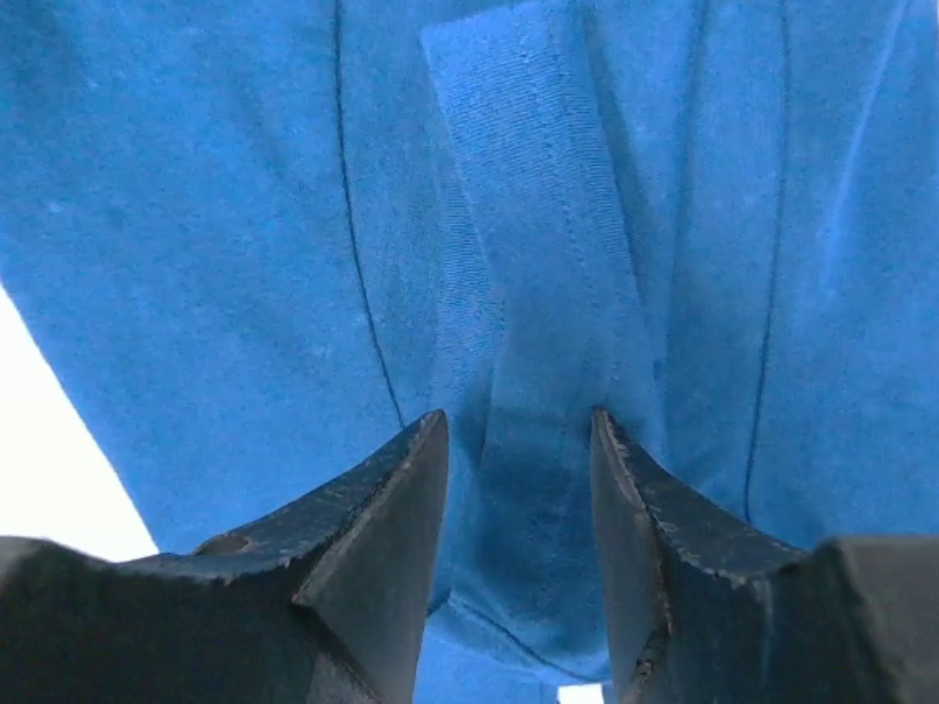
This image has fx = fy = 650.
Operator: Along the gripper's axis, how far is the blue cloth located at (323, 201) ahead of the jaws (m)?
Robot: 0.034 m
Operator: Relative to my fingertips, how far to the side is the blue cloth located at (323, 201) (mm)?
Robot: 43 mm left
